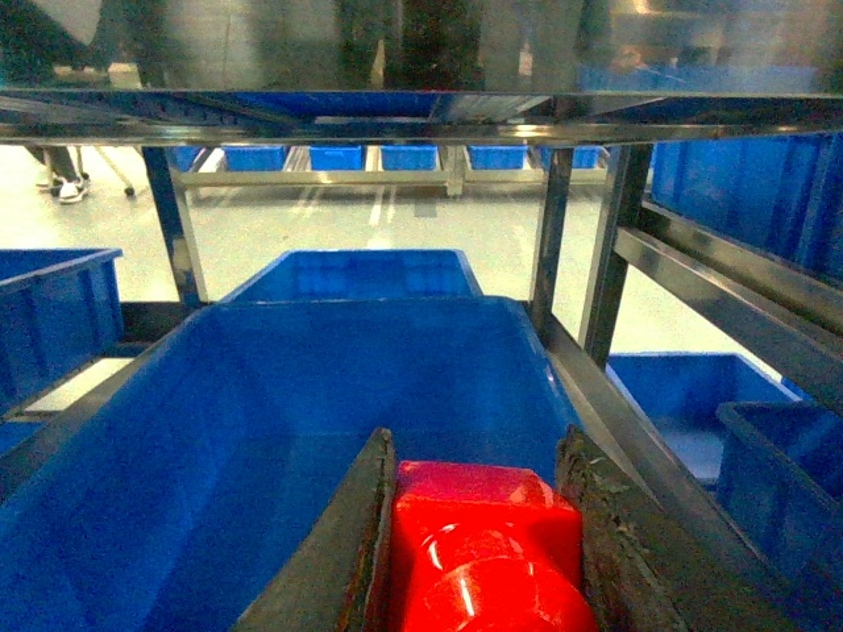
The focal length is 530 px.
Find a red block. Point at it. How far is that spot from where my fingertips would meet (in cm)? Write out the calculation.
Where the fingertips would meet: pixel (476, 448), depth ≈ 10.1 cm
Red block: pixel (485, 548), depth ≈ 7.5 cm
Forward = object depth - fingertip depth = 7.5 - 10.1 = -2.6 cm
Right of the fingertips ≈ -0.1 cm
Down from the fingertips ≈ 0.8 cm
Total distance = √(forward² + right² + down²) = √((-2.6)² + (-0.1)² + 0.8²) = 2.7 cm
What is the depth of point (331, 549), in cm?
6.9
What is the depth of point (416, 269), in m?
1.008
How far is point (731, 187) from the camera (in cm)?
71.1
